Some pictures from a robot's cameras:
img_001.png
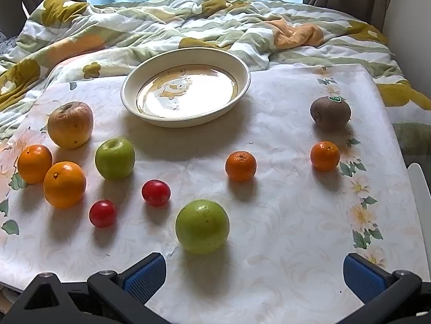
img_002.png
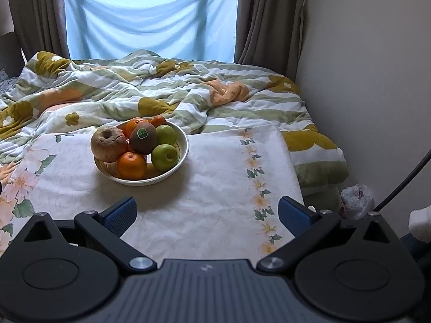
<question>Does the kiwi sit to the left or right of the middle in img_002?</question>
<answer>left</answer>
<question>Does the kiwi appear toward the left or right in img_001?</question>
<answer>right</answer>
